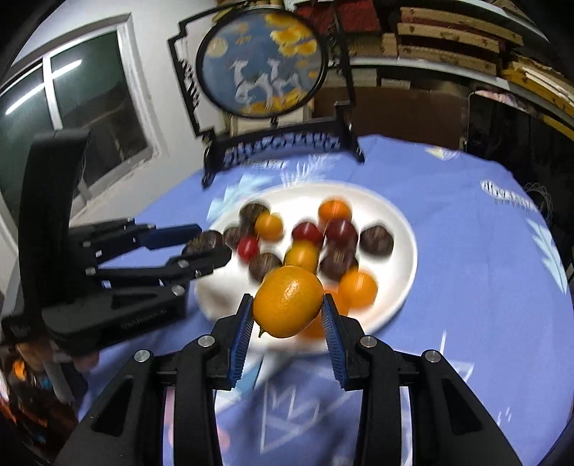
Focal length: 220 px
depth at the point at [136, 277]: 102 mm
the point at [275, 391] z-depth: 158 mm
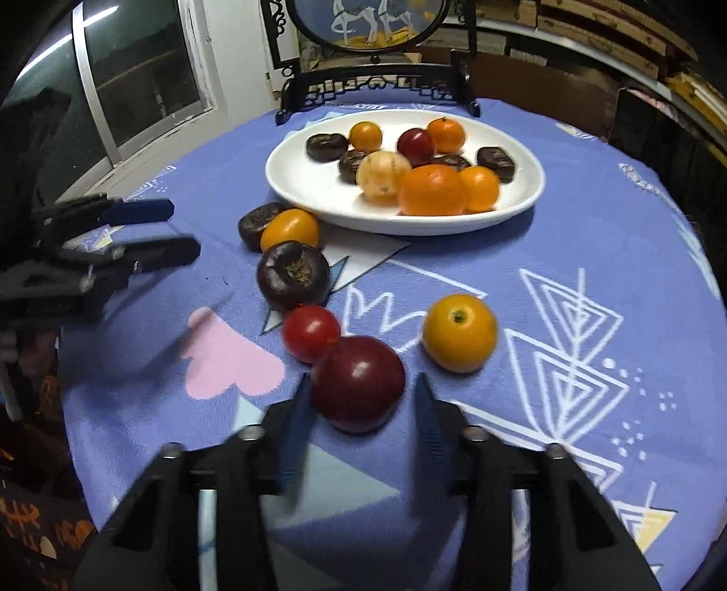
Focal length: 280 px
depth at the point at [344, 271]: 176 mm
the point at [306, 252] z-depth: 153 mm
